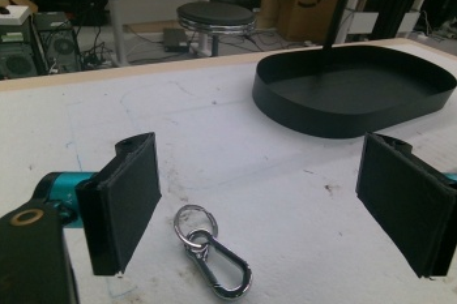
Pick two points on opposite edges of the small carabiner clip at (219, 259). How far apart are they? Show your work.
Real span ≈ 2.1 cm
Endpoints: (203, 276), (229, 250)
Span in pixels = √((229 − 203)² + (276 − 250)²) = 37 px
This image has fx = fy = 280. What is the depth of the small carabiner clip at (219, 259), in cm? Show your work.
Distance = focal length × real span / span in pixels = 280 × 2.1 / 37 = 15.9 cm
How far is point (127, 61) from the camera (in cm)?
168.1
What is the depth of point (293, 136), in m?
0.284
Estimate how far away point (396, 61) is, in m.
0.450
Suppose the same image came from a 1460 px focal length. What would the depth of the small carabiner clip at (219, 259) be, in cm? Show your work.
Distance = focal length × real span / span in pixels = 1460 × 2.1 / 37 = 82.9 cm
